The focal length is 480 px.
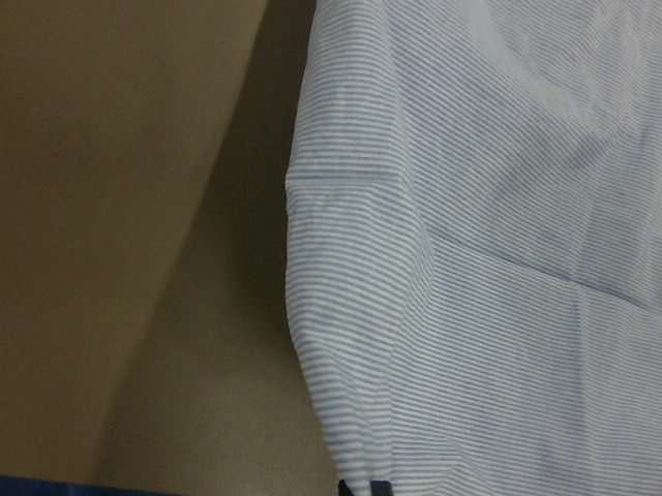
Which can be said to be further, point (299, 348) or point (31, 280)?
point (31, 280)

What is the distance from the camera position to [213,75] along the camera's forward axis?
0.232m

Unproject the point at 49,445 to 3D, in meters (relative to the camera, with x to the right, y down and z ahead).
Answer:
(-0.126, 0.087, 0.214)

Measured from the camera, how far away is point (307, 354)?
0.164m

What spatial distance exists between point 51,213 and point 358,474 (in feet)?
0.556

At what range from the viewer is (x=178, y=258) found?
23.1 centimetres

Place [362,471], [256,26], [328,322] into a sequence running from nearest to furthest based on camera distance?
[362,471], [328,322], [256,26]

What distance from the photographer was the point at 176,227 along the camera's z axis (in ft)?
0.760

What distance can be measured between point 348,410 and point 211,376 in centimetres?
10.7

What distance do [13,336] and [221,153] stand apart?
0.123m

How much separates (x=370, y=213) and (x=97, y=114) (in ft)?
0.438

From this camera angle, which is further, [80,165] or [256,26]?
[256,26]

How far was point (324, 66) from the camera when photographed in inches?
7.57

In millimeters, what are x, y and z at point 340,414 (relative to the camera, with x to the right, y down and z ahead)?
(3, 53, 154)

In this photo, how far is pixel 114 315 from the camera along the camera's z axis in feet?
0.726

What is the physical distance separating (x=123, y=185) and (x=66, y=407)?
4.09 inches

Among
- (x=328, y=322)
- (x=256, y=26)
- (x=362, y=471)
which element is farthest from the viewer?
(x=256, y=26)

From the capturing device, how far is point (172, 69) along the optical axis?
225 mm

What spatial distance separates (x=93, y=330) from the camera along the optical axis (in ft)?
0.717

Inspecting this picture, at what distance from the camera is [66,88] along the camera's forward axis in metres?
0.211

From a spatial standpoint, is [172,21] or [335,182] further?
[172,21]

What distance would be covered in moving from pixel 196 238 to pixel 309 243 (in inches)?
3.31

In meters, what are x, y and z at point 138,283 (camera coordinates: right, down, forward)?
(-0.090, 0.015, 0.225)
